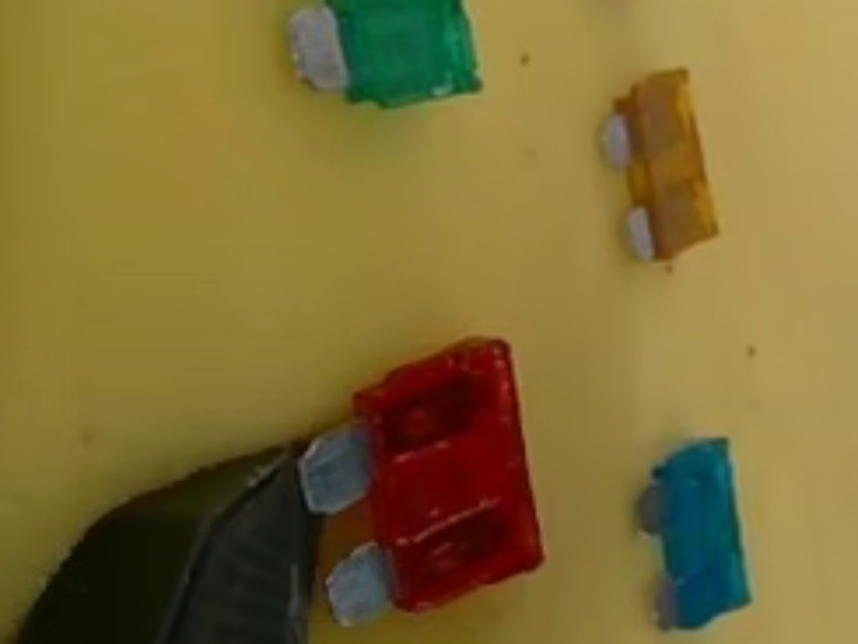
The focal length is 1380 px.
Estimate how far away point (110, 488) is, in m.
0.07
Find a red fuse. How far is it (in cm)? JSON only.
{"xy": [429, 453], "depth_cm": 9.8}
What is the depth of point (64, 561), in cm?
7.2
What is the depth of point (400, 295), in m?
0.10
